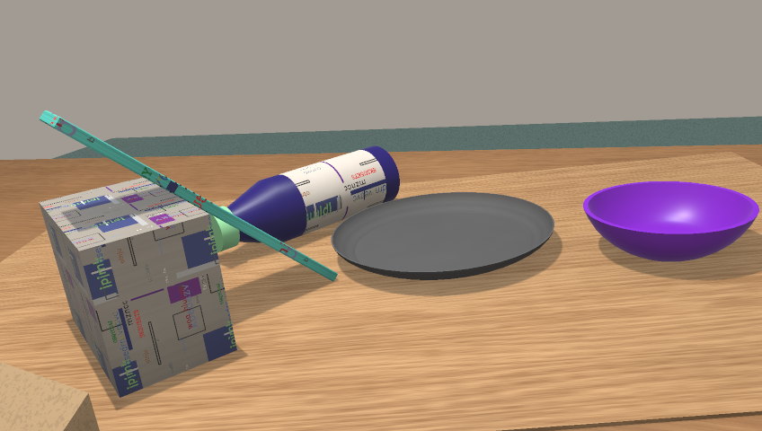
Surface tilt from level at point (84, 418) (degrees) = 90°
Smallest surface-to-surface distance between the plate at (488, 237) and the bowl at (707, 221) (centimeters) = 2.1 centimeters
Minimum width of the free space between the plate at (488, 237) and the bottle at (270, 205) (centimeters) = 1.4 centimeters
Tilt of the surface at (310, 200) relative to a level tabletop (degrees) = 75°
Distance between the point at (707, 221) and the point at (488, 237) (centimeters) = 13.9 centimeters
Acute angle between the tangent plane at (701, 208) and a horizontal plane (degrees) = 52°
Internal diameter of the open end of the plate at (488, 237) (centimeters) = 14.8 centimeters
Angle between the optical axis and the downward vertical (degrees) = 71°
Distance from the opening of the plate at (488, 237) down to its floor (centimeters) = 1.2 centimeters
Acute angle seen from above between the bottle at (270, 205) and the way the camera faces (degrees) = 50°
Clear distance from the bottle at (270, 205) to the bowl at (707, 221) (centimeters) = 16.0 centimeters
